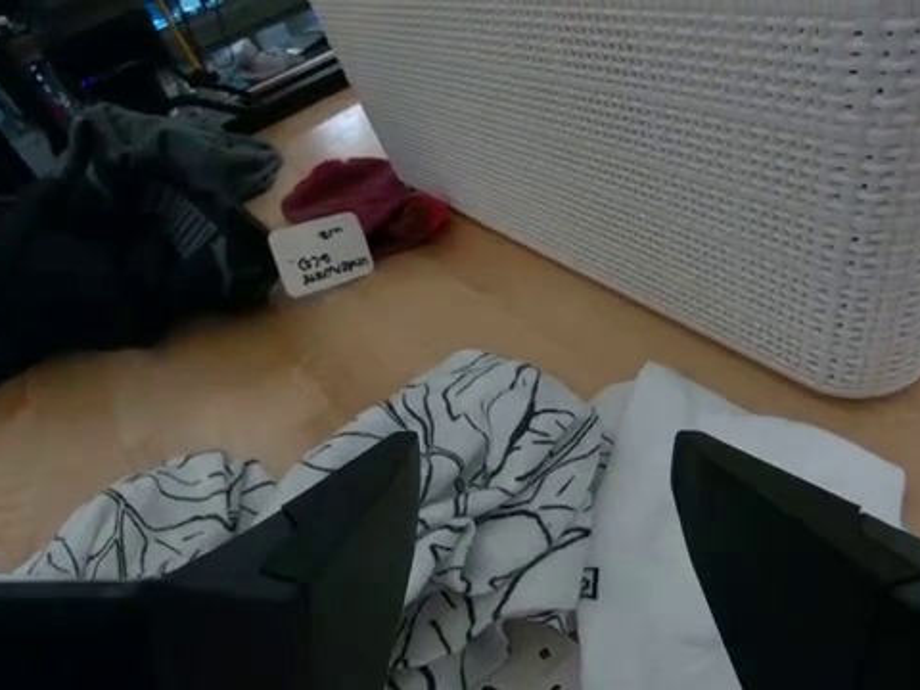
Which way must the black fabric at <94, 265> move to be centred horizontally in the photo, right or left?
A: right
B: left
A: right
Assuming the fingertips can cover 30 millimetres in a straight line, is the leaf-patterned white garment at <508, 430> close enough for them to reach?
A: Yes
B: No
B: No
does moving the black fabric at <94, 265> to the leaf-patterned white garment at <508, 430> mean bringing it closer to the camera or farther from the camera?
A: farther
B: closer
B: closer
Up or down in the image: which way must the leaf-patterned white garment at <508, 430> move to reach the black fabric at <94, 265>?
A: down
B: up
B: up
